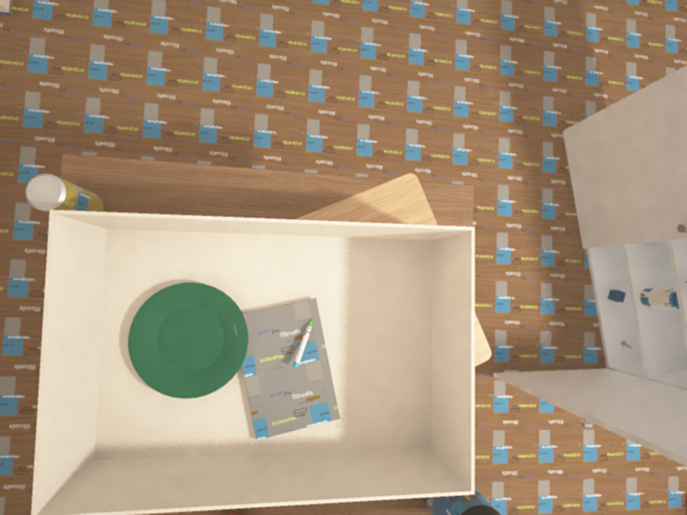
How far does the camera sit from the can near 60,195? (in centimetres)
The can near 60,195 sits 58.2 cm from the camera.
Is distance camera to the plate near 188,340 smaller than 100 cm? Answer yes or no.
Yes.
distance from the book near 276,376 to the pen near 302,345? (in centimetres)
The distance from the book near 276,376 to the pen near 302,345 is 7.4 cm.
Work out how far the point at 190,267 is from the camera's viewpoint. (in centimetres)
The image puts the point at 190,267 at a depth of 72.7 cm.
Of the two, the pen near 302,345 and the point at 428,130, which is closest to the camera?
In this photo, of the pen near 302,345 and the point at 428,130, the one closer to the camera is the pen near 302,345.
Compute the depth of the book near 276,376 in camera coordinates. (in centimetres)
From the viewpoint of this photo, the book near 276,376 is 72.8 cm away.
